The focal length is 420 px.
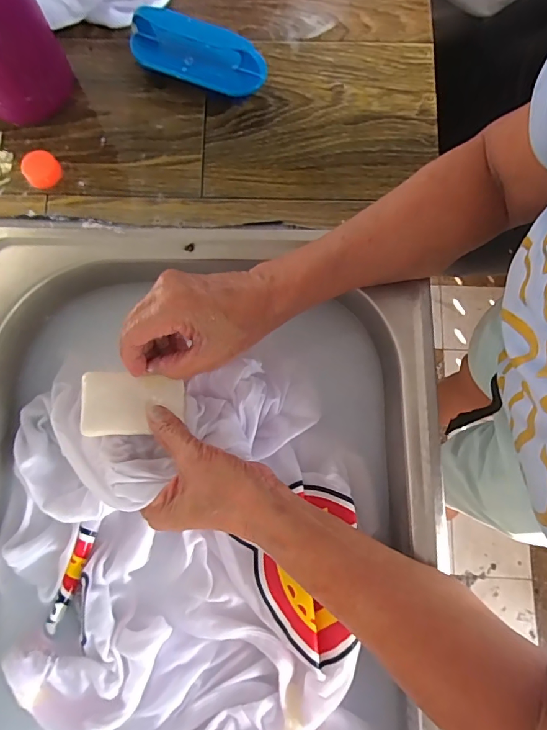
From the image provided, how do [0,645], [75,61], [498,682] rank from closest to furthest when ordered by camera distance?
[498,682] < [0,645] < [75,61]

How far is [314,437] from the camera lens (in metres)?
0.382

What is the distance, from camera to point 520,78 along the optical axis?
2.669ft

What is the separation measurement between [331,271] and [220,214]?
0.128 metres

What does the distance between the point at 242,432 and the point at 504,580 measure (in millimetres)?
1060

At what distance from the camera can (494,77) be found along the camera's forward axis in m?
0.859

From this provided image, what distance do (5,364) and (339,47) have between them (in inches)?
17.17

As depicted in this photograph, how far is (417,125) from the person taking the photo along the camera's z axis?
0.396 meters

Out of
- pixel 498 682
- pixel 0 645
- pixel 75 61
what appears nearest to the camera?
pixel 498 682

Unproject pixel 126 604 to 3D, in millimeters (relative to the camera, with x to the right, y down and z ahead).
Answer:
(-121, 197, 343)

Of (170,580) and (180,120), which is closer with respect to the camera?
(170,580)

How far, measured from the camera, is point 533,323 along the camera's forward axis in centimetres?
23.8

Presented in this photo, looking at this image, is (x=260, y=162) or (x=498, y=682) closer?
(x=498, y=682)

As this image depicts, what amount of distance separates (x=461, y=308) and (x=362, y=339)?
0.954m

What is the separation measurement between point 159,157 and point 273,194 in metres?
0.111

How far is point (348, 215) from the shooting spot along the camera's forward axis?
1.236 ft

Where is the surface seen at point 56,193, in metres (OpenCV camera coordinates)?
(-0.197, -0.155, 0.379)

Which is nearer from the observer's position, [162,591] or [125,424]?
[125,424]

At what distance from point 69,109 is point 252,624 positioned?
1.597ft

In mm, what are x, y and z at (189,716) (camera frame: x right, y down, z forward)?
(-65, 272, 323)

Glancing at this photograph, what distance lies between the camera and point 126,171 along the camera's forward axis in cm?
38.3

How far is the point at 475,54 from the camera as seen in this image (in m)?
0.854

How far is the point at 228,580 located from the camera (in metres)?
0.343
